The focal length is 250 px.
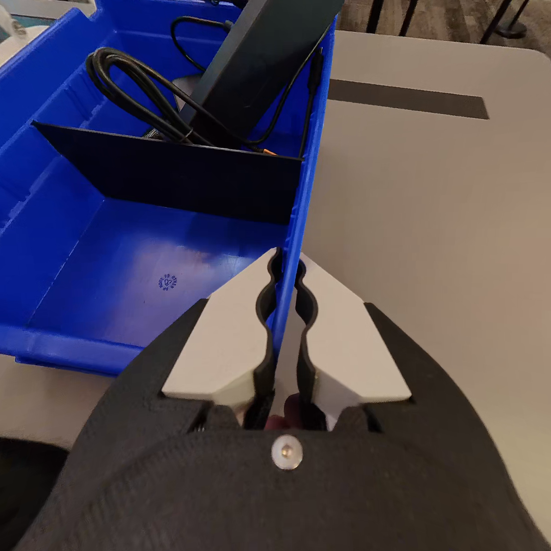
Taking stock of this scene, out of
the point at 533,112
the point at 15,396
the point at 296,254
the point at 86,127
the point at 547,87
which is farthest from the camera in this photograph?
the point at 547,87

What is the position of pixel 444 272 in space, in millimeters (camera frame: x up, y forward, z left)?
(2, 217, -149)

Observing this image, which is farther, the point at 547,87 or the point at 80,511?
the point at 547,87

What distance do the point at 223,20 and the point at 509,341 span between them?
361mm

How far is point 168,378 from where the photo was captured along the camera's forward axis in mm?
68

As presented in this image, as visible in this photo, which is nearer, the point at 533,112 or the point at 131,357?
the point at 131,357

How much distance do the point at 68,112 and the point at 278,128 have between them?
19.0 cm

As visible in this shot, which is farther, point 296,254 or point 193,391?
point 296,254

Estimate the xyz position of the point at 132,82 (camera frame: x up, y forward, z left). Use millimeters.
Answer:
(196, 268, 145)

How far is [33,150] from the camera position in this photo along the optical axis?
19.7cm

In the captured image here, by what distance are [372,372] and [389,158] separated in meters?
0.283

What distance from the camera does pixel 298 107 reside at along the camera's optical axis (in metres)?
0.265

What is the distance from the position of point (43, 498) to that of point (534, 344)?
0.341 meters

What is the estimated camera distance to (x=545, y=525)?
0.467 feet

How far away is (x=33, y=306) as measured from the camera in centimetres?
20.3

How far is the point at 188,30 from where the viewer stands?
23.9cm

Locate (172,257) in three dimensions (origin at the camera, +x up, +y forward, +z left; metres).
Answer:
(0.015, 0.225, 0.088)

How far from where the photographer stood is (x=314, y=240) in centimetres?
23.6

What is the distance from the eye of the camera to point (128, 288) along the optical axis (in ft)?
0.698

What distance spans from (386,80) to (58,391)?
0.492 m

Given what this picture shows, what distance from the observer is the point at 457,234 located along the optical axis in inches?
9.22

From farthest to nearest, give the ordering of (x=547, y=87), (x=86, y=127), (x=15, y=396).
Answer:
(x=547, y=87) → (x=86, y=127) → (x=15, y=396)

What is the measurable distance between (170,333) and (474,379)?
0.694ft
